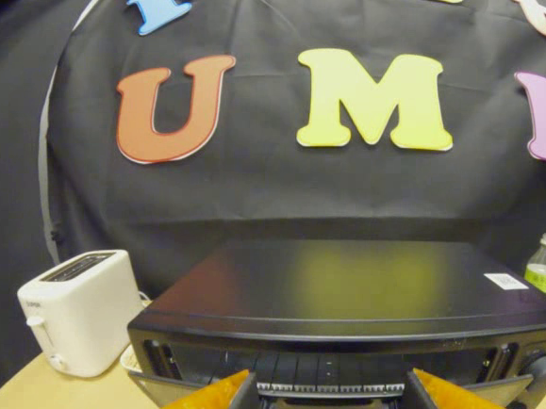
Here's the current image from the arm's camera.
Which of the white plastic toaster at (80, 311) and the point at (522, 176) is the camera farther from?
The point at (522, 176)

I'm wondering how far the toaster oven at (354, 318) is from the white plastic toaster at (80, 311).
~37.4 cm

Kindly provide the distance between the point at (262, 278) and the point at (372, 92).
~58.0 cm

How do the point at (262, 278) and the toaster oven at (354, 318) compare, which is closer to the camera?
The toaster oven at (354, 318)

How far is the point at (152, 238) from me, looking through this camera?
~69.9 cm

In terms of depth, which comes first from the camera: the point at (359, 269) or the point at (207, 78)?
The point at (359, 269)

